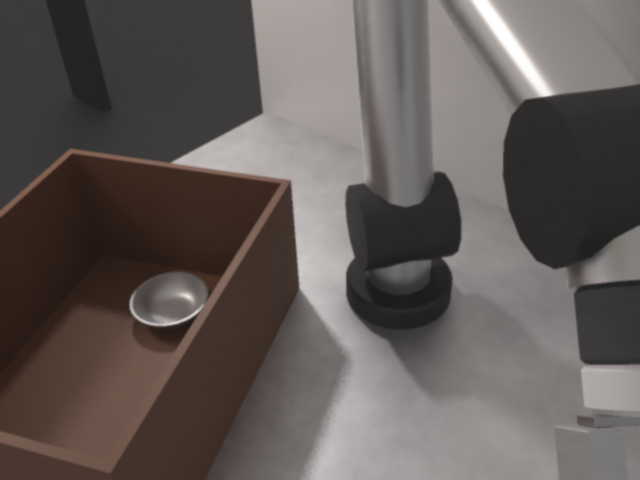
Query: Which is farther out, the bowl near (x=169, y=300) or the spot at pixel (x=542, y=114)?
Result: bowl near (x=169, y=300)
Query: How far does the spot at pixel (x=299, y=287) sit from the bowl near (x=169, y=300) (cm)?
Result: 16.9
Query: Which is the far one, the spot at pixel (x=468, y=252) or the spot at pixel (x=532, y=346)?
Result: spot at pixel (x=468, y=252)
